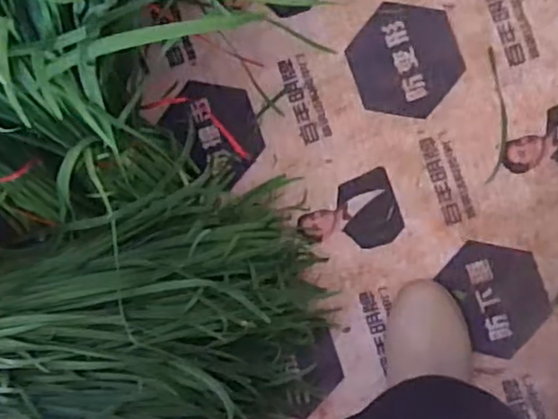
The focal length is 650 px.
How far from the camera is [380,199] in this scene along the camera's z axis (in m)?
0.736

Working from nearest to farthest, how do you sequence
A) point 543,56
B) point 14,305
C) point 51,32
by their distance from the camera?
point 51,32 → point 14,305 → point 543,56

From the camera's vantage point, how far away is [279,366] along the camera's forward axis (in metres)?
0.725

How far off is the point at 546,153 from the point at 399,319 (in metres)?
0.237

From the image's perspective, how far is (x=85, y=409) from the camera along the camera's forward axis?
0.701 meters

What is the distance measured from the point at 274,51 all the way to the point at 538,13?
285 mm

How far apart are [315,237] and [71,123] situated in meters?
0.302

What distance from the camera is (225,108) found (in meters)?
0.773

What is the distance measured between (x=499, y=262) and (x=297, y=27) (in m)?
0.342

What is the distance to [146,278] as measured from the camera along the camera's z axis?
69.5cm

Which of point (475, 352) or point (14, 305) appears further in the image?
point (475, 352)

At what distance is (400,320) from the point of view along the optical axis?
71.6 centimetres

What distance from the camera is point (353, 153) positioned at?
0.747m

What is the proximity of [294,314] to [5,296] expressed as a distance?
30.0 cm

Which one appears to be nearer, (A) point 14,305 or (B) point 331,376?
(A) point 14,305

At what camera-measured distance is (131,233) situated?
2.227 feet

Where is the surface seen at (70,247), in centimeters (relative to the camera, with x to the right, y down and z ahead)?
(-22.7, 4.2, 69.9)

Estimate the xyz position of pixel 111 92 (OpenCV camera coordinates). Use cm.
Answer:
(-14.6, -10.1, 56.8)

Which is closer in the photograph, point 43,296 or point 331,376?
point 43,296

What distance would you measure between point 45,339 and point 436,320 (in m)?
0.408

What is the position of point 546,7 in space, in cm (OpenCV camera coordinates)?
(28.3, -21.3, 71.9)

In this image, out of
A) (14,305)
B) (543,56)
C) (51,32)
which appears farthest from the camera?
(543,56)

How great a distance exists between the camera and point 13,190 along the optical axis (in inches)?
26.33
